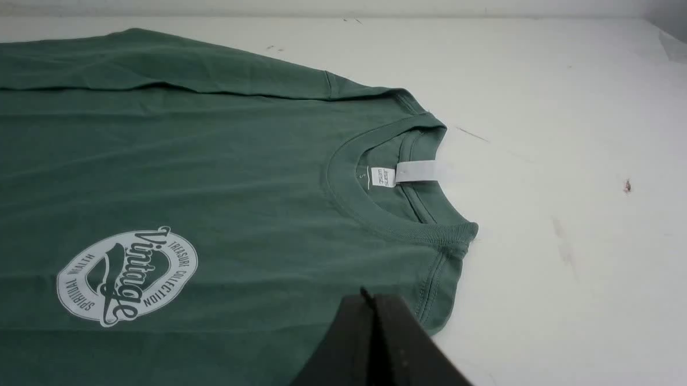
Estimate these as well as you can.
Which of point (49, 327) and the ribbed collar at (370, 212) is at the front, depth-wise?
A. the ribbed collar at (370, 212)
B. point (49, 327)

B.

What is the depth value of point (578, 251)?
A. 0.357 metres
B. 0.783 metres
C. 1.720 metres
D. 3.776 metres

A.

Could you estimate how far point (327, 135) is from the camera?
A. 0.864 metres
B. 0.471 metres

B.

Depth of point (341, 121) from the viewer?
A. 0.493 metres
B. 0.856 metres

A.

Would you say point (128, 122) is behind point (0, 72), depth-wise, from the camera's view?
A. Yes
B. No

B.

What is the true 3D distance from point (547, 255) to the ribbed collar at (370, 212)?
A. 0.271 metres
B. 0.125 metres

B.

How much is the distance from point (49, 327) to point (327, 135)?
A. 0.526 metres
B. 0.130 metres
C. 0.262 metres
D. 1.058 metres

C.

If I drew a straight line from point (0, 72) to point (128, 122), how long would it be?
A. 0.329 metres
B. 0.202 metres

B.

